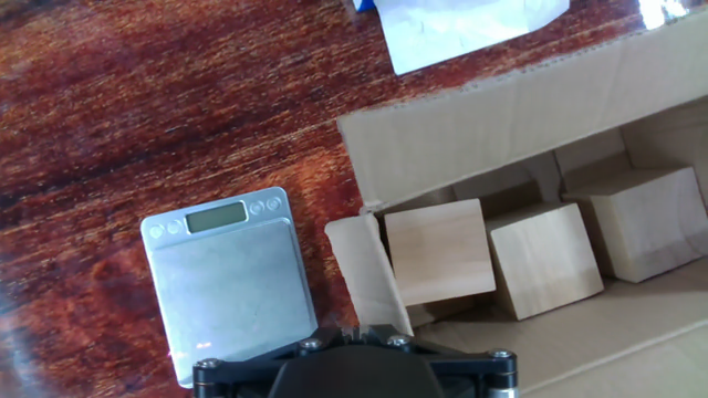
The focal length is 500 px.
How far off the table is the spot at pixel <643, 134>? about 1.1 inches
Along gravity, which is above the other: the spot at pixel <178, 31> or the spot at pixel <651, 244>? the spot at pixel <651, 244>
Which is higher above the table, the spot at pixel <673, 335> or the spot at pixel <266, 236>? the spot at pixel <673, 335>
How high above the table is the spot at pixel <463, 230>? about 2.7 inches
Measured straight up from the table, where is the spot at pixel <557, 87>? about 6.9 inches
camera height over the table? about 14.9 inches
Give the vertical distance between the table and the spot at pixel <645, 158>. about 0.9 inches
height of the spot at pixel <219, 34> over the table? about 0.0 inches
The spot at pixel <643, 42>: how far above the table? about 7.2 inches
